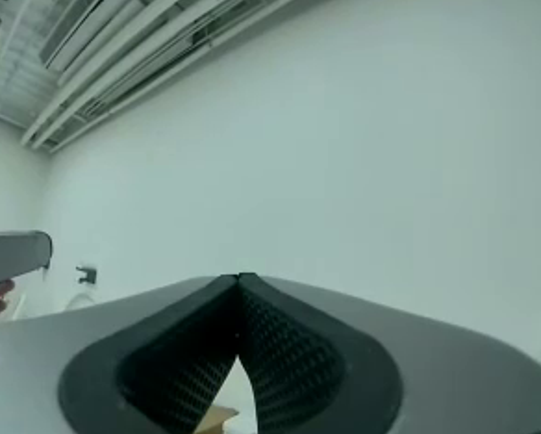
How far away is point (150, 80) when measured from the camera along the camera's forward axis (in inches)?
71.64

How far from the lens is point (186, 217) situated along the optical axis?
1.374 metres

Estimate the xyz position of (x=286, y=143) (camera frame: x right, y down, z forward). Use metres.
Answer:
(0.069, -0.299, 1.140)

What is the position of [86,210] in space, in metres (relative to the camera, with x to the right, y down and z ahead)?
(-1.506, 0.013, 2.061)

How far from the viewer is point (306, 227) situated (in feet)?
3.374

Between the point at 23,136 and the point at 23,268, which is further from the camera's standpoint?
the point at 23,136

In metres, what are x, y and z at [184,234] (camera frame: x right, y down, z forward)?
(-0.416, 0.096, 1.357)

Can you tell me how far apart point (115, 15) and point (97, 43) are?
310mm

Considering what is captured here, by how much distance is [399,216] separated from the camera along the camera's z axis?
86.6 centimetres

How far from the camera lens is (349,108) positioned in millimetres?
1009

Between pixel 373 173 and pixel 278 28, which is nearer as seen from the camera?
pixel 373 173

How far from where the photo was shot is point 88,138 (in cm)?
246.0

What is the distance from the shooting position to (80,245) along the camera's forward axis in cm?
198.1

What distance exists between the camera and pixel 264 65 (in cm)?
129.7

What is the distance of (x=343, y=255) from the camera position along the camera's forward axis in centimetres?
94.1

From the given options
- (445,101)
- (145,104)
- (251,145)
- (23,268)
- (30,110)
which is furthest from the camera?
(30,110)

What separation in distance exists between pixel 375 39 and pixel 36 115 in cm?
372.8

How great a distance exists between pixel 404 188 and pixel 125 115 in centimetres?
217.1

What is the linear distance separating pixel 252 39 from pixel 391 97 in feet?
3.033

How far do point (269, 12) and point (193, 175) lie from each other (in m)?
0.972

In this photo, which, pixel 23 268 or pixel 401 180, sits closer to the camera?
pixel 23 268

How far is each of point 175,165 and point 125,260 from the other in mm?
652

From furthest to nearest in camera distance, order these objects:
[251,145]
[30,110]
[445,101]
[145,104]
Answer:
1. [30,110]
2. [145,104]
3. [251,145]
4. [445,101]
